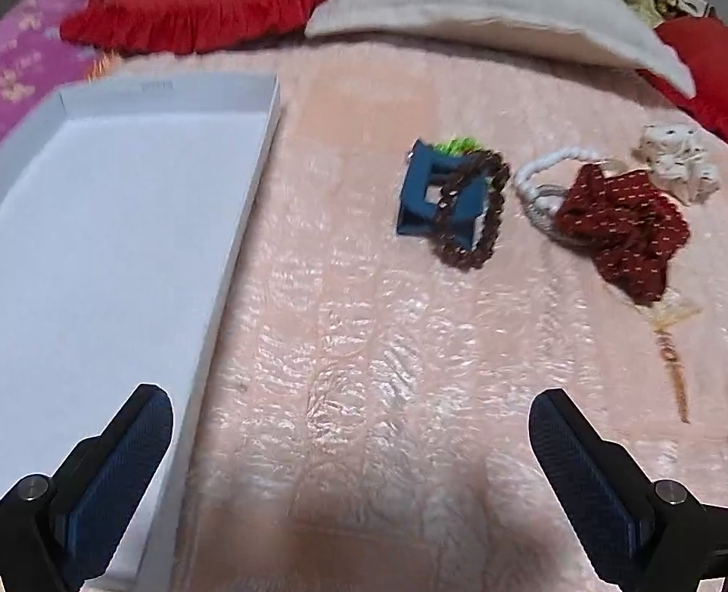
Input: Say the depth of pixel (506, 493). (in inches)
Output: 7.1in.
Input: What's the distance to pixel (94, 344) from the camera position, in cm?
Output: 20.2cm.
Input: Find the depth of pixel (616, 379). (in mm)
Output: 218mm.
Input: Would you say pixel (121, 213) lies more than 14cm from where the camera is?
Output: Yes.
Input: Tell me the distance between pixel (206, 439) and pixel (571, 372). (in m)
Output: 0.178m.
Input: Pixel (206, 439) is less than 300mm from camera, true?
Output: Yes.
